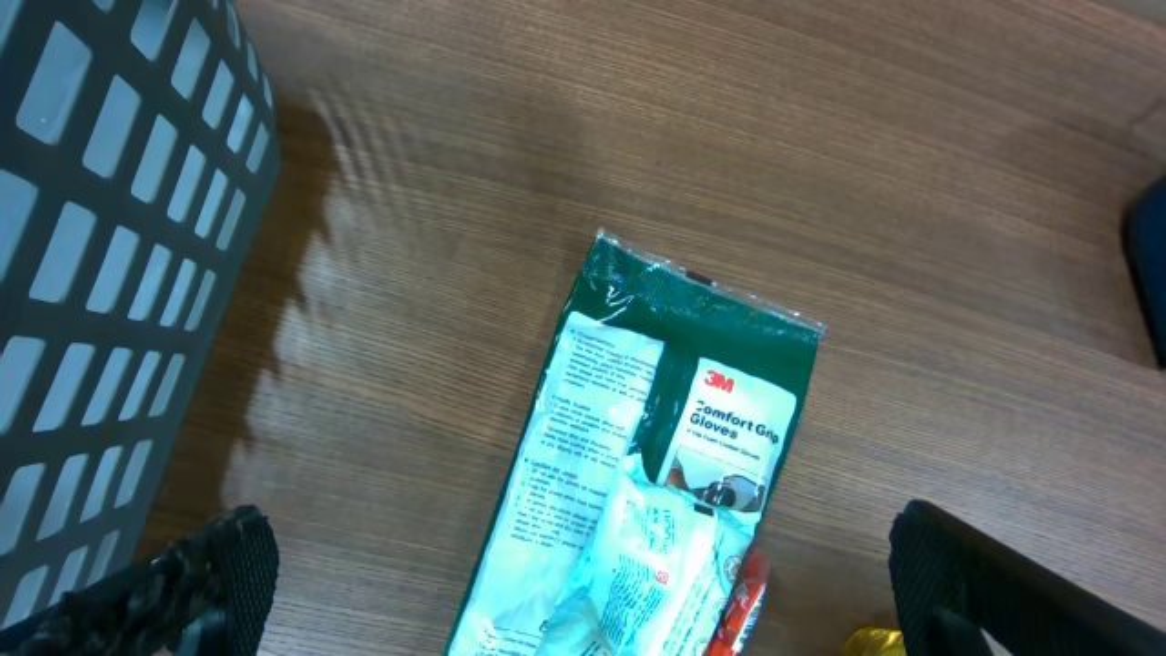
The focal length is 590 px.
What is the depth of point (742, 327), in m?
0.32
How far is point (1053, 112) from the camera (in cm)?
37.2
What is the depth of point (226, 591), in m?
0.08
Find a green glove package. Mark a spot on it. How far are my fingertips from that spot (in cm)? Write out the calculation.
Where the fingertips would meet: at (579, 538), depth ~ 9.5 cm
Green glove package: at (678, 367), depth ~ 30.3 cm
Forward = object depth - fingertip depth = 30.3 - 9.5 = 20.8 cm
Right of the fingertips ~ 4.9 cm
Down from the fingertips ~ -1.4 cm
Straight-line distance = sqrt(forward**2 + right**2 + down**2) = sqrt(20.8**2 + 4.9**2 + (-1.4)**2) = 21.4 cm
